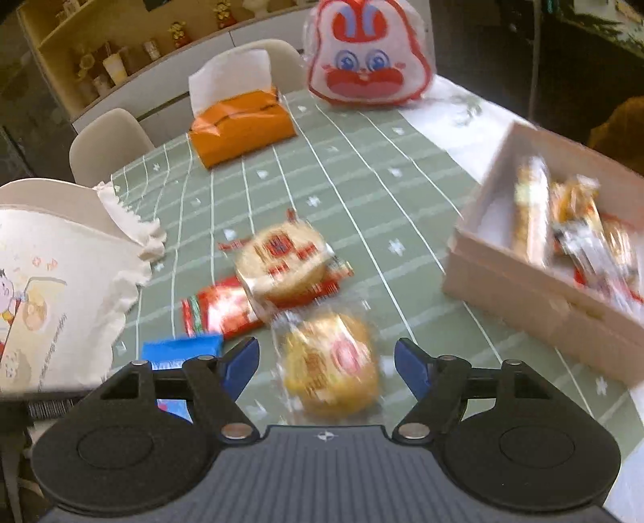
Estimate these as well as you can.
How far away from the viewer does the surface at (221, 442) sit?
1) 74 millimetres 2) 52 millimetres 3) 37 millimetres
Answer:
2
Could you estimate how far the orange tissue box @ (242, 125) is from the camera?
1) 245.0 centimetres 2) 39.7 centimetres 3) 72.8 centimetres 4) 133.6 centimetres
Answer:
2
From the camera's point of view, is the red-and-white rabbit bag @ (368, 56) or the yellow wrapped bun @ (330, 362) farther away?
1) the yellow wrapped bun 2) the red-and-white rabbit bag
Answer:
2
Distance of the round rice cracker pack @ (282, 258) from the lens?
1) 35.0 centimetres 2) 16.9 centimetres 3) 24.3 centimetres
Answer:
3
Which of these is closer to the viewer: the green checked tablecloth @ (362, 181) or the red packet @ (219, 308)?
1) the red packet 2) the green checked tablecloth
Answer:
1
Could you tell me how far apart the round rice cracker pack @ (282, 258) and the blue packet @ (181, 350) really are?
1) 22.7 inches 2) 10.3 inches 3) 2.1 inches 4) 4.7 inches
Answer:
4
